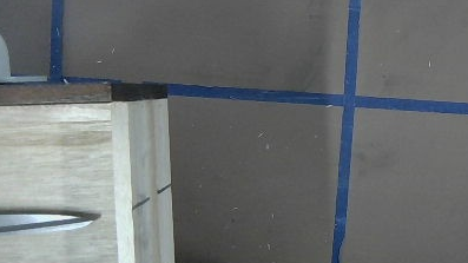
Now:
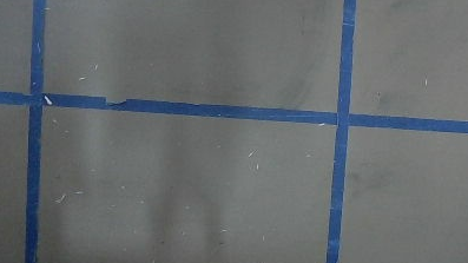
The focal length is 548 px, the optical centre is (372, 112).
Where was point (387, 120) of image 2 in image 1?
[391, 102]
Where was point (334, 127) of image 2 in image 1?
[340, 109]
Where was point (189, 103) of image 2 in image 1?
[201, 85]
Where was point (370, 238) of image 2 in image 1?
[376, 216]
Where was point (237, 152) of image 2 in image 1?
[248, 133]
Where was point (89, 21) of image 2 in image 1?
[105, 7]
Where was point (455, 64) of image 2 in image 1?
[457, 47]
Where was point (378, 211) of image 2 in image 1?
[384, 190]
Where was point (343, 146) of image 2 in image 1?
[350, 127]
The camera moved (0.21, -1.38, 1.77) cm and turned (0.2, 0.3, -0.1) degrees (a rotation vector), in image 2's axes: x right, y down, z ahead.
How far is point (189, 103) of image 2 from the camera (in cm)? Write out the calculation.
Same point in image 1: (201, 85)
Lens distortion: small
Corrected for the turn = (201, 85) rotated by (-0.2, -0.3, 0.1) degrees = (198, 87)
Disparity in y = 87 - 103 = -16 px
Pixels from centre = 87 - 112 = -25 px
Depth = (focal length · move down - pixels from centre · move ahead) / disparity = (548 · (-1.38) - (-25) · 1.77) / (-16) = (-756.24 - (-44.25)) / (-16) = -711.99 / (-16) = 44.5 cm
